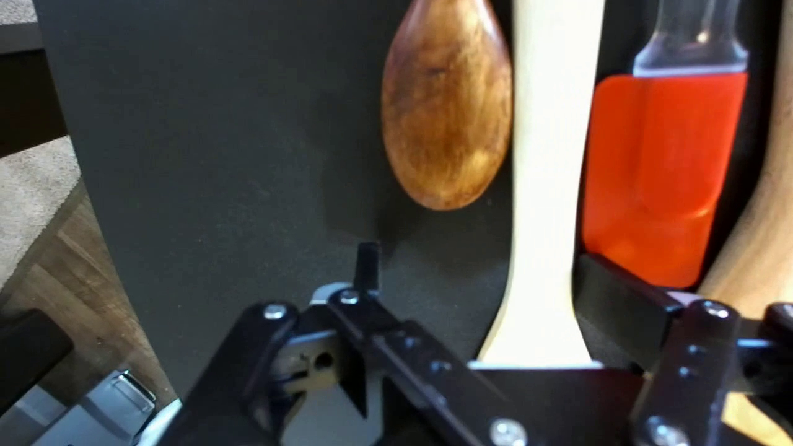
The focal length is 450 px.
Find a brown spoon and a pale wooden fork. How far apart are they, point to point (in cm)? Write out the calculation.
Brown spoon: pixel (446, 112), depth ≈ 12.7 cm
Pale wooden fork: pixel (551, 185), depth ≈ 14.0 cm
Offset in the image plane ≈ 3.9 cm
Depth offset = 14.0 - 12.7 = 1.3 cm
Straight-line distance = sqrt(offset in the image plane^2 + depth offset^2) = sqrt(3.9^2 + 1.3^2) = 4.1 cm
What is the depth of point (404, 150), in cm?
13.8
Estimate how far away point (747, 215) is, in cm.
14.0
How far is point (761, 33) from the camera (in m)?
0.12
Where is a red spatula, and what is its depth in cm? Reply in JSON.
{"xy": [666, 167], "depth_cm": 13.6}
